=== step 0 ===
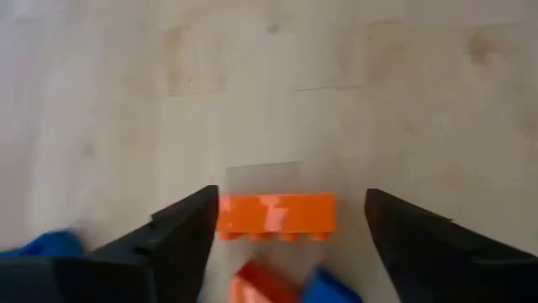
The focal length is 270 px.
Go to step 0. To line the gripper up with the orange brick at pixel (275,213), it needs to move 0.8 centimeters to the left.
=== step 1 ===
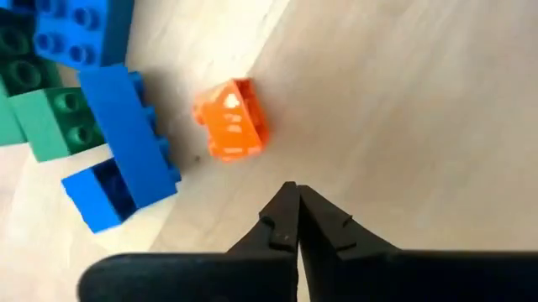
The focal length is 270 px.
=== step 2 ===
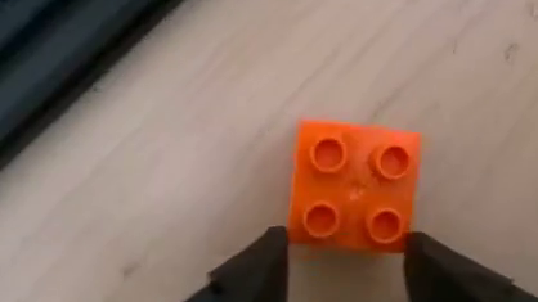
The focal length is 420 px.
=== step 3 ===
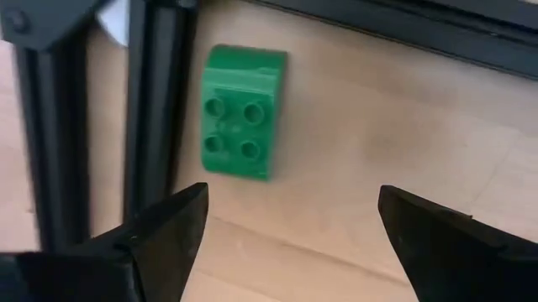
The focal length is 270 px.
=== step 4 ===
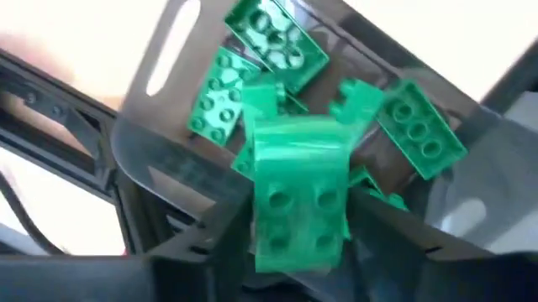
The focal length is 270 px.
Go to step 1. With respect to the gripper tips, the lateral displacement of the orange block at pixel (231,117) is 2.8 centimeters to the left.
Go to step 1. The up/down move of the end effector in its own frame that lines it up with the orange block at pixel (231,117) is 2.9 centimeters up.
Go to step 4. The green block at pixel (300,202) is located 1.5 centimeters from the end effector's fingertips.
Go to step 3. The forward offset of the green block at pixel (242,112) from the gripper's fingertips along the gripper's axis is 1.5 centimeters.
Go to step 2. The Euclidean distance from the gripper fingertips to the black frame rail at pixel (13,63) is 9.9 centimeters.
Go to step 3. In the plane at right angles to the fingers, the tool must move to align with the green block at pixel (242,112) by 2.2 centimeters to the left and 3.3 centimeters up.
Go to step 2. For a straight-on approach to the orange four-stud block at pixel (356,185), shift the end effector 0.1 centimeters to the right and 1.9 centimeters up.
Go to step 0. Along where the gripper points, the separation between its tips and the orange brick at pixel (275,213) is 2.3 centimeters.
